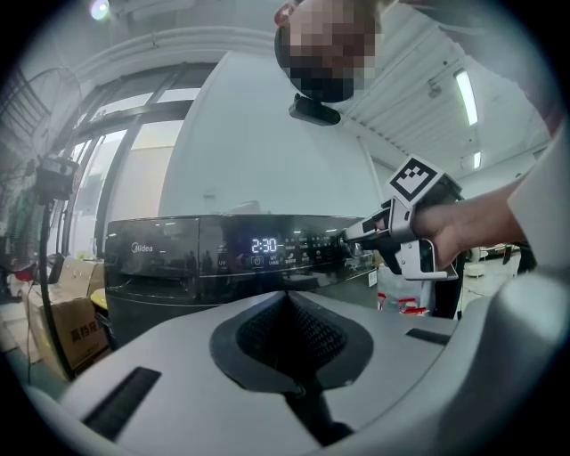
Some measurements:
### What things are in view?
A black Midea appliance with a lit display, a person with a blurred face, a hand-held gripper with a square marker, cardboard boxes, windows and ceiling lights.

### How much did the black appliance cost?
Can't tell from the photo.

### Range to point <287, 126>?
1.346 m

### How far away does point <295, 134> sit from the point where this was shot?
1.360 m

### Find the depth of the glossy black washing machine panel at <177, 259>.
0.181 m

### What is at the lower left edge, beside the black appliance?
It is a brown cardboard box with printing on it.

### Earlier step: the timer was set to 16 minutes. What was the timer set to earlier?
16 minutes.

